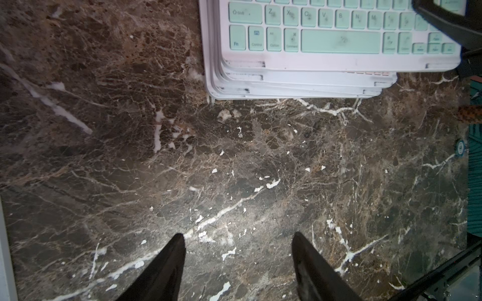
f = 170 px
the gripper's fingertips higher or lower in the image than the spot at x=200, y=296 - higher
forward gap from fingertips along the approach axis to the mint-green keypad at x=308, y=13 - 5.4 inches
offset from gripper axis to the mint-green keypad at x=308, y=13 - right: 2.7 inches, up: 4.8 inches
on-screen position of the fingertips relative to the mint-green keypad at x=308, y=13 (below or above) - below
